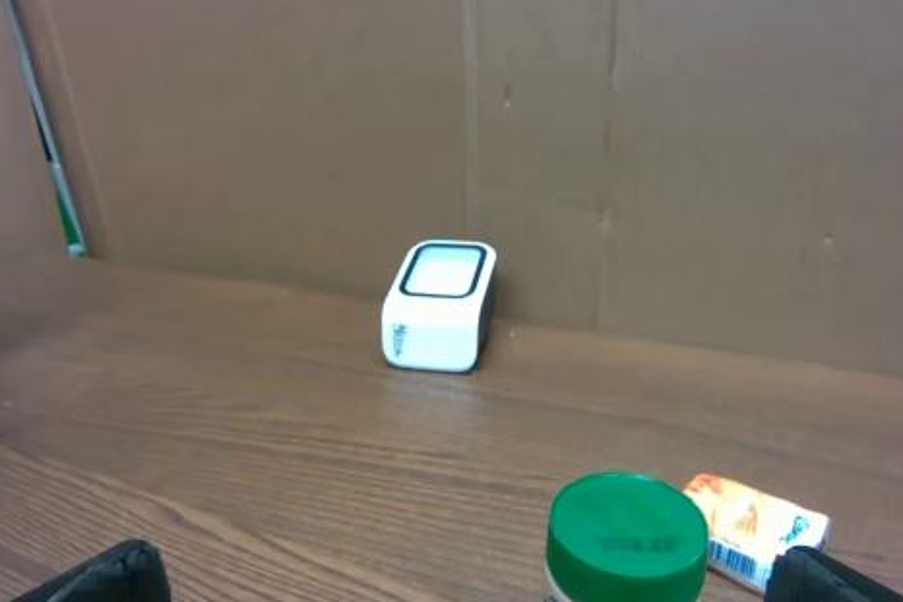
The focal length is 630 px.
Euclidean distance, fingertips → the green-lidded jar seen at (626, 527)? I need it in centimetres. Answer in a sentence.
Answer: The Euclidean distance from the gripper fingertips to the green-lidded jar seen at (626, 527) is 18.0 cm.
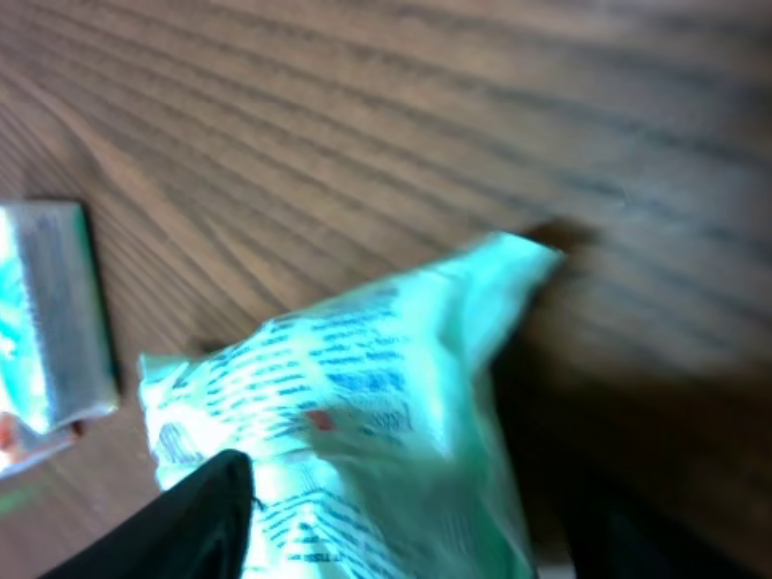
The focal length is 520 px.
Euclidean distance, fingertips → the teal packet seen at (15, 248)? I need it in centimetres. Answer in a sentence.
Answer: The Euclidean distance from the gripper fingertips to the teal packet seen at (15, 248) is 14.5 cm.
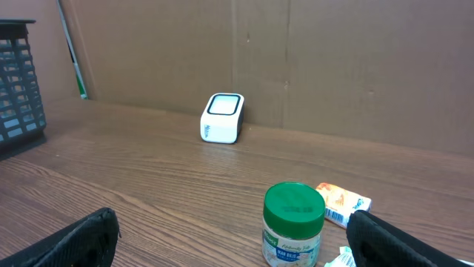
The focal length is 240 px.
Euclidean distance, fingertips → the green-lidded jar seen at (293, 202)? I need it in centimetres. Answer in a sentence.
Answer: The Euclidean distance from the gripper fingertips to the green-lidded jar seen at (293, 202) is 18.0 cm.
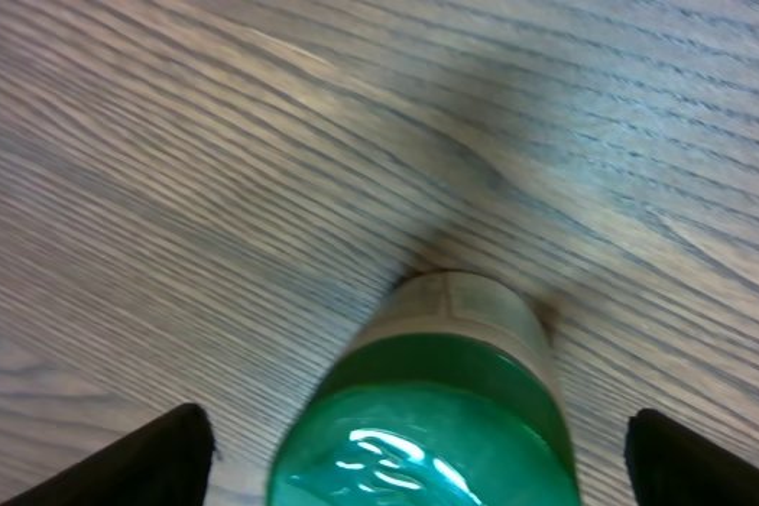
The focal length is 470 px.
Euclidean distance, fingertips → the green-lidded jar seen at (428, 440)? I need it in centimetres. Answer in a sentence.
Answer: The Euclidean distance from the gripper fingertips to the green-lidded jar seen at (428, 440) is 1.1 cm.
